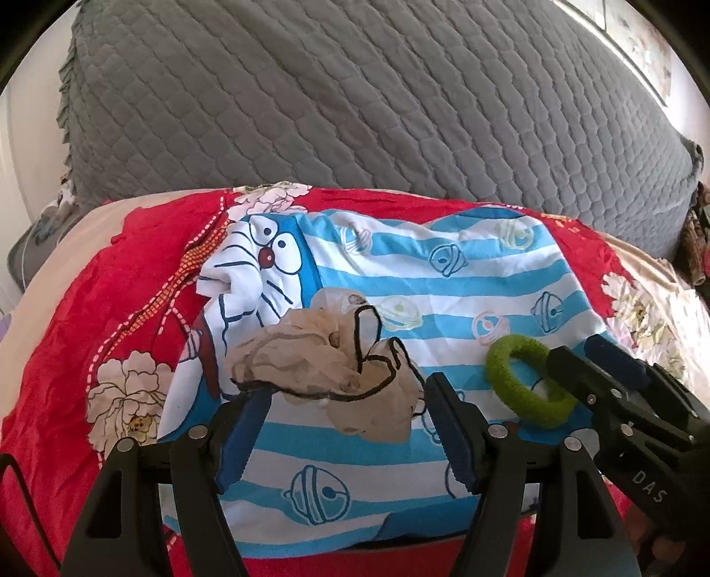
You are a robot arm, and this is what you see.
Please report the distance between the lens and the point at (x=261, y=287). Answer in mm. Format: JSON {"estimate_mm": 187}
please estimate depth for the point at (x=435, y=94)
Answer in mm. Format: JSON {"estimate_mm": 327}
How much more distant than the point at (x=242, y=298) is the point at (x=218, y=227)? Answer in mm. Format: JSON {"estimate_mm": 106}
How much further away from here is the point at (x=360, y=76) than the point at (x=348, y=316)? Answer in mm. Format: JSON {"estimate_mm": 176}
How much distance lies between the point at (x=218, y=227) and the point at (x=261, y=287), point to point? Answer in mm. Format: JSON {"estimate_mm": 139}
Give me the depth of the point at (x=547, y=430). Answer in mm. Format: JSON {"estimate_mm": 142}
